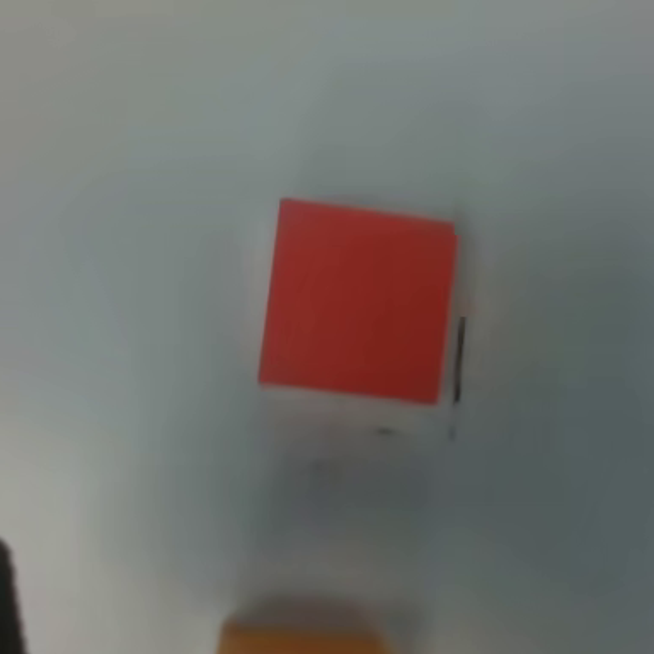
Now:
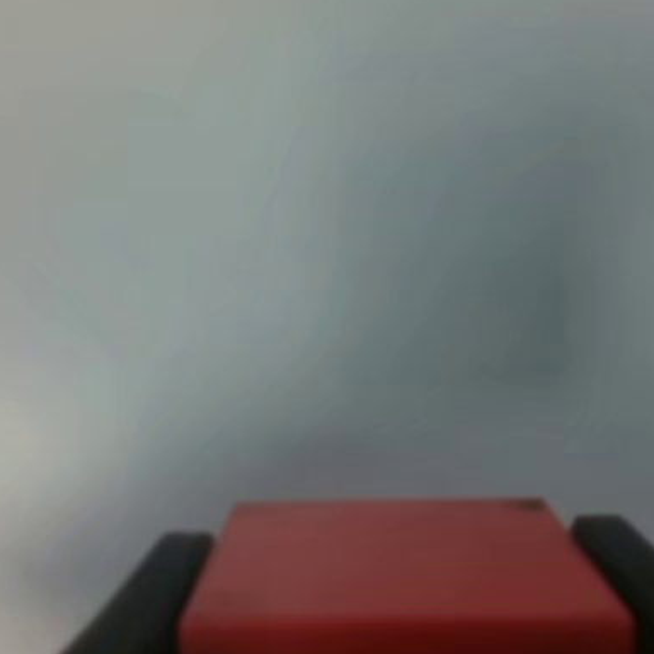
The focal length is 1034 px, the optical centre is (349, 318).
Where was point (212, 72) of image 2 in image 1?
out of view
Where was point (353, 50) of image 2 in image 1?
out of view
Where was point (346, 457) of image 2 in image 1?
[330, 107]
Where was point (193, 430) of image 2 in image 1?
[230, 91]
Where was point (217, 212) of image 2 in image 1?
out of view
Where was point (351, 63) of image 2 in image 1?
out of view
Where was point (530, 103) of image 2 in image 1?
out of view
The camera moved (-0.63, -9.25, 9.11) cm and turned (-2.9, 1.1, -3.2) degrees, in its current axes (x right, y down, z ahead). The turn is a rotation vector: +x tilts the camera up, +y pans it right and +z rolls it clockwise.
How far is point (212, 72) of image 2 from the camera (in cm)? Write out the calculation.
In image 1: out of view, so can't triangulate
Depth by eye: about 17.3 cm
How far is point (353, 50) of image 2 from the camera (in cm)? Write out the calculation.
In image 1: out of view, so can't triangulate
Depth by eye: about 17.6 cm
